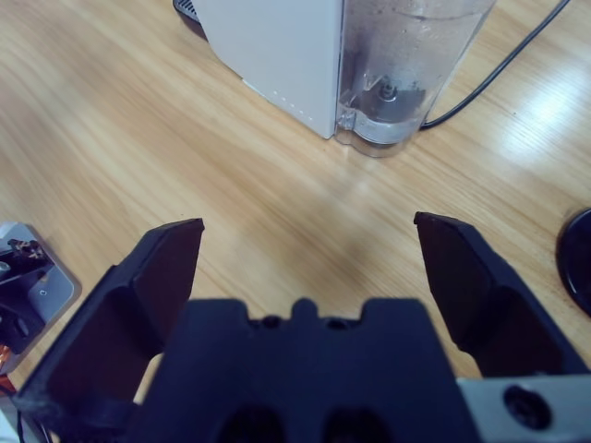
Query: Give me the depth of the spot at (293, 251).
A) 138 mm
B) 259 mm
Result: B) 259 mm
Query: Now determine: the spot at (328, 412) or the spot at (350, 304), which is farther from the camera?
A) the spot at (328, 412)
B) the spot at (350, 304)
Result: B) the spot at (350, 304)
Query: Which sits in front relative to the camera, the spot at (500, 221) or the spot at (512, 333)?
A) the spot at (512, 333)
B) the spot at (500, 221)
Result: A) the spot at (512, 333)
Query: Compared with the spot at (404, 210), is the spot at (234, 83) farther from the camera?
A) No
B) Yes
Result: B) Yes
